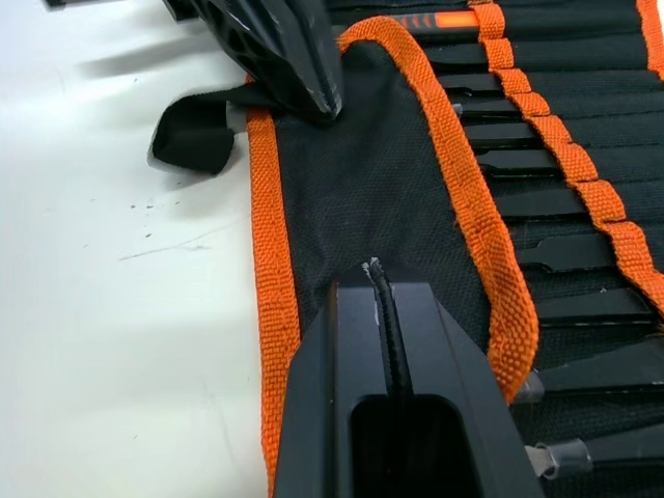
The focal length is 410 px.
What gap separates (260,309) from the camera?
100mm

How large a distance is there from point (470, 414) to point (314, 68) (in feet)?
0.345

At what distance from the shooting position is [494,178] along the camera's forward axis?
12.3 cm

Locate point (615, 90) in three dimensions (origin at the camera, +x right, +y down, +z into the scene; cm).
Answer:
(10.4, -5.7, 14.6)

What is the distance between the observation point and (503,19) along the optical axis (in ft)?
0.498

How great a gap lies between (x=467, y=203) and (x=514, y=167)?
0.023 meters

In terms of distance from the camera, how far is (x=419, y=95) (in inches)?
5.31

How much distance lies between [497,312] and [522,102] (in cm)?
8.4

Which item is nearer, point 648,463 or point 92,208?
point 648,463

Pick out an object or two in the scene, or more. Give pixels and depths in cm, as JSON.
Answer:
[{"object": "tweezers", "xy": [581, 250], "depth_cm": 10.6}]

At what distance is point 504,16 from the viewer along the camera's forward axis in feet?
0.505

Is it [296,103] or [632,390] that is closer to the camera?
[632,390]

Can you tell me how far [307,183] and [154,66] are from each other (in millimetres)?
88

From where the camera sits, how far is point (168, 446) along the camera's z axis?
3.35 inches

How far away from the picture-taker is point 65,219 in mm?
117

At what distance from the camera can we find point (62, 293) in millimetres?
104

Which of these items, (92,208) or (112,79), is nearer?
(92,208)

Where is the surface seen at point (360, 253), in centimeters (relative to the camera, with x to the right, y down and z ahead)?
(0.8, 0.2, 10.7)
